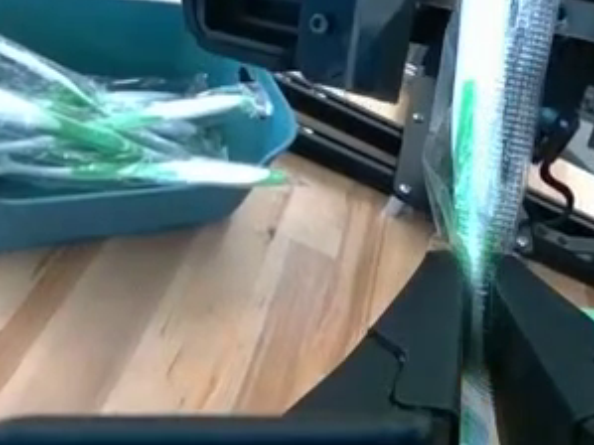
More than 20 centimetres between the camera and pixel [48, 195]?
yep
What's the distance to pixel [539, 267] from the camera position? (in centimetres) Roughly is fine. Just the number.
53
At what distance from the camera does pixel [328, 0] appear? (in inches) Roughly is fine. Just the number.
6
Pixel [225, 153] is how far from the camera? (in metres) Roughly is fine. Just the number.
0.42
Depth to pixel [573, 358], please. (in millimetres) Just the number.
66
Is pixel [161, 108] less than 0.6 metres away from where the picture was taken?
yep
